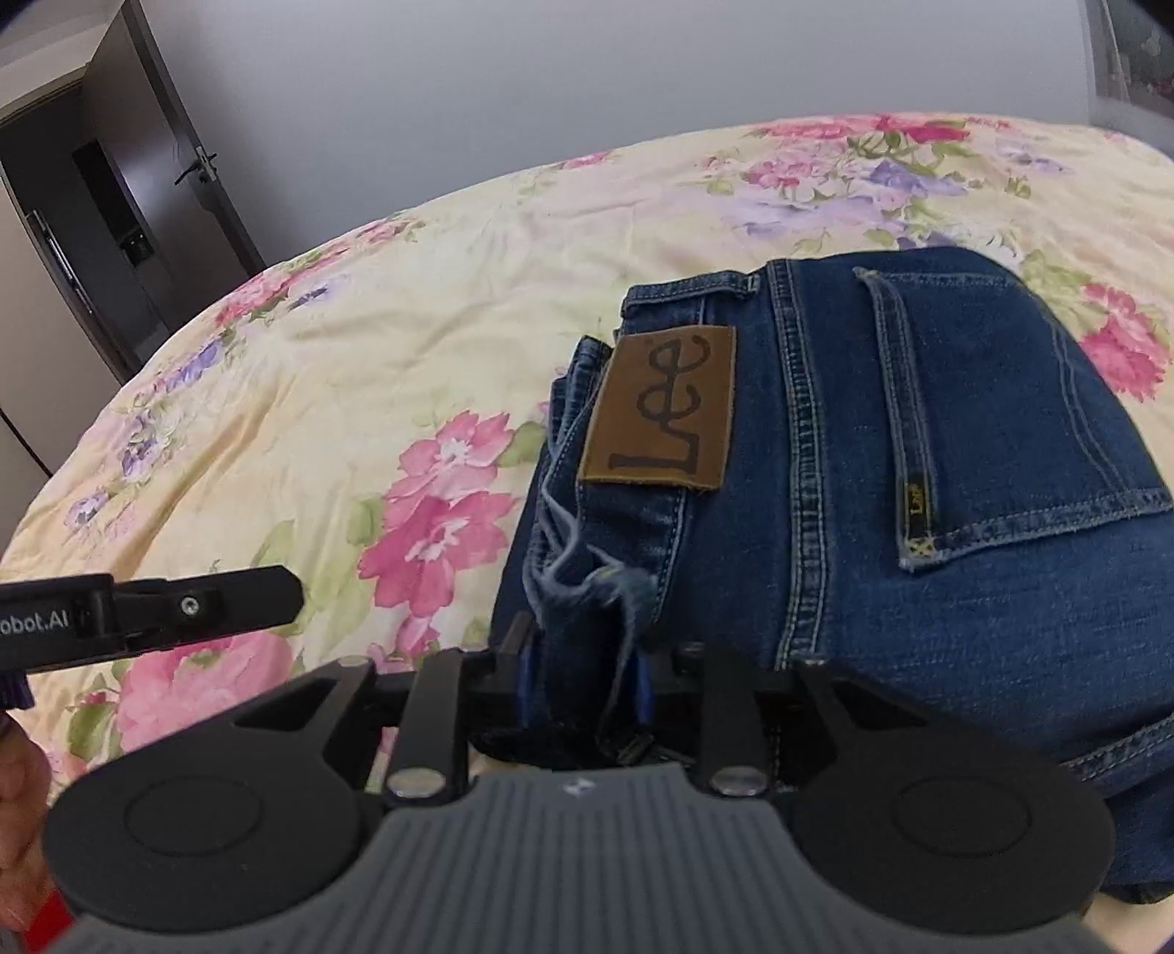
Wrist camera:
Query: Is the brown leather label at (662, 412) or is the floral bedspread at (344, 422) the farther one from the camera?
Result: the floral bedspread
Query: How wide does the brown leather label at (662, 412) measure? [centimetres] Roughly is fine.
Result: 5 centimetres
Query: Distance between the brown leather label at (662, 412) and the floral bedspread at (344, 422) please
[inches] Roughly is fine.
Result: 10 inches
